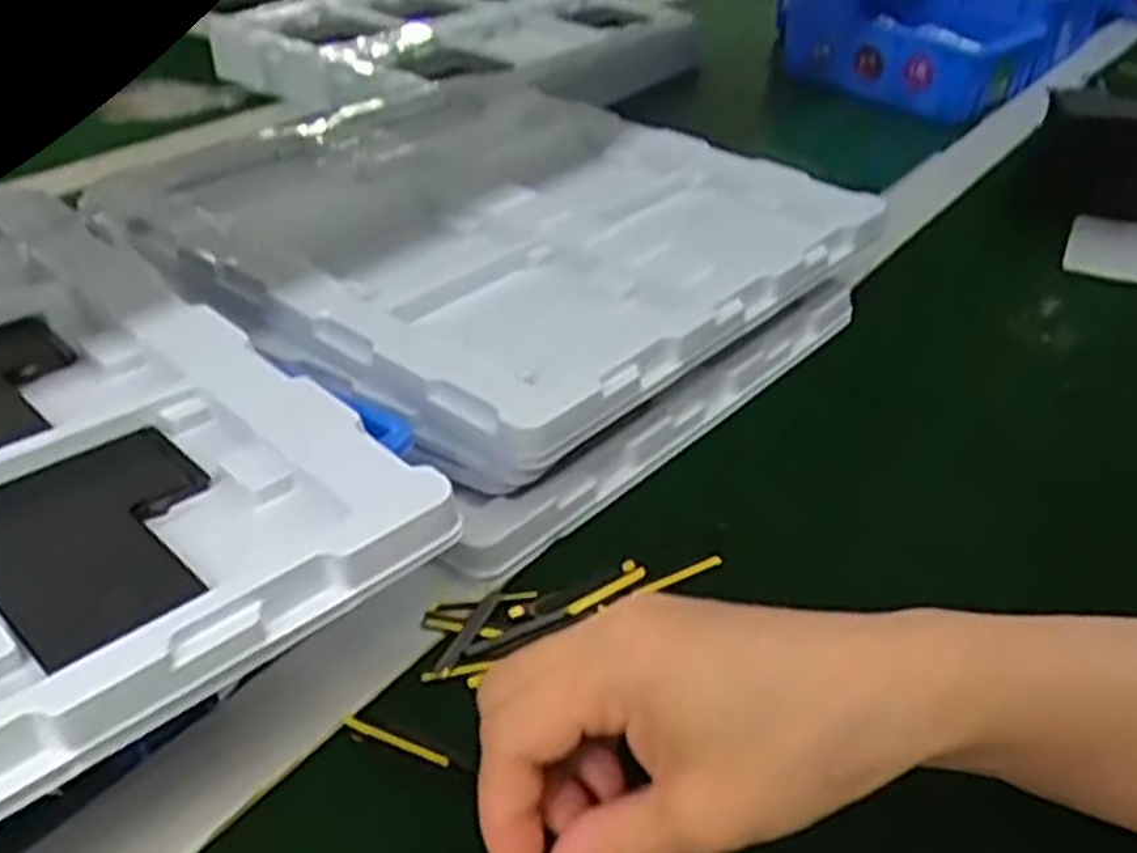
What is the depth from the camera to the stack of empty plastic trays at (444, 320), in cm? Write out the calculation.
Edges: (78, 209), (886, 209)
True span across the view ≈ 42.8 cm
Span in the image = 886 − 78 = 808 px
Focal length ≈ 1010 px
Depth = focal length × true span / span in the image = 1010 × 42.8 / 808 = 53.5 cm
